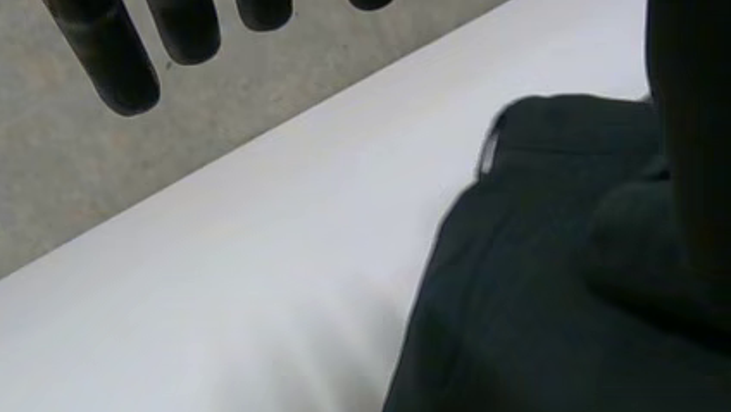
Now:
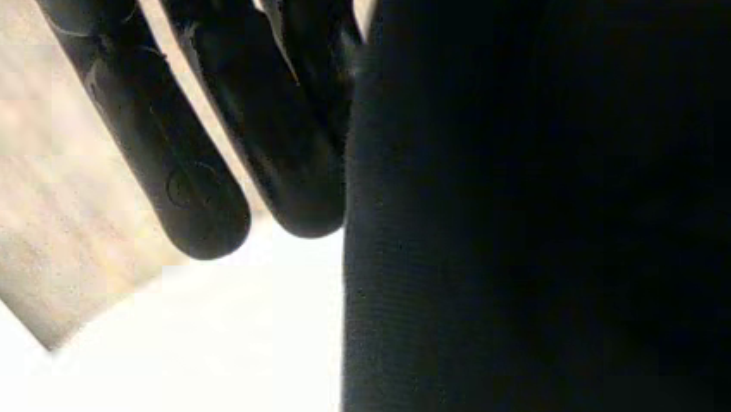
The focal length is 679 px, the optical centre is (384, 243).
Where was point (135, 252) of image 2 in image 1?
out of view
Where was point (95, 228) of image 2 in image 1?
out of view
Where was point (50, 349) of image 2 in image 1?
out of view
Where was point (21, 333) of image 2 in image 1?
out of view
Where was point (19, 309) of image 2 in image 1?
out of view
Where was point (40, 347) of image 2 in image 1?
out of view
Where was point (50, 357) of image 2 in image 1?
out of view
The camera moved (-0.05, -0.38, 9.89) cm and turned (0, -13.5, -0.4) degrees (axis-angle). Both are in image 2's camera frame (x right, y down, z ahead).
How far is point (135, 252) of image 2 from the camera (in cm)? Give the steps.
Same point in image 1: out of view, so can't triangulate
Depth ~ 60.2 cm
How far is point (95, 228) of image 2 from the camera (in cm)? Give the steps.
Same point in image 1: out of view, so can't triangulate
Depth ~ 59.0 cm
